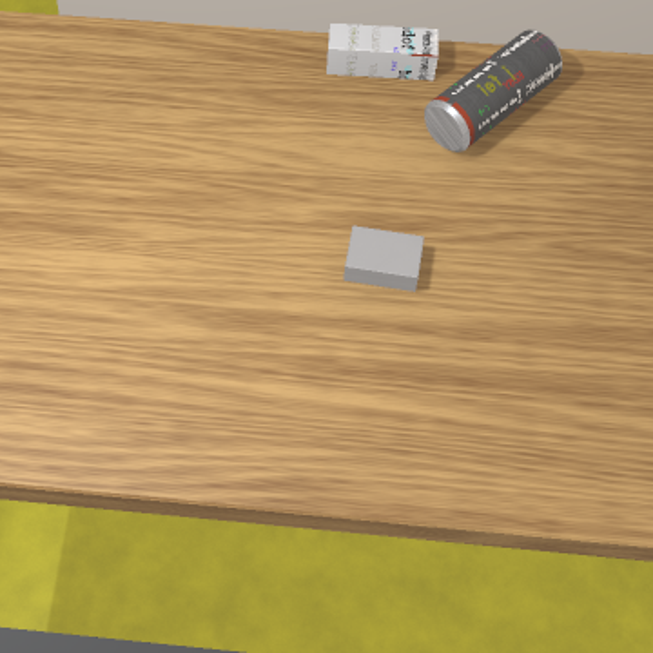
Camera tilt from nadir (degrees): 32
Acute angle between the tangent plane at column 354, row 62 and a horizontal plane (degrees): 90
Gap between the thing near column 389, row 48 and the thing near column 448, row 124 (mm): 33
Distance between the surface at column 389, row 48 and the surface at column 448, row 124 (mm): 105
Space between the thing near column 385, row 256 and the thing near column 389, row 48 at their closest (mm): 191
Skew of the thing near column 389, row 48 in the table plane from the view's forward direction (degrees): 88
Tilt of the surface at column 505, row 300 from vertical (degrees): 90
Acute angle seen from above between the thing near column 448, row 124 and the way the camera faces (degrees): 40
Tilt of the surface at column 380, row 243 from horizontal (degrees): 0
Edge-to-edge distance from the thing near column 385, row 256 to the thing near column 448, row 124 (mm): 106
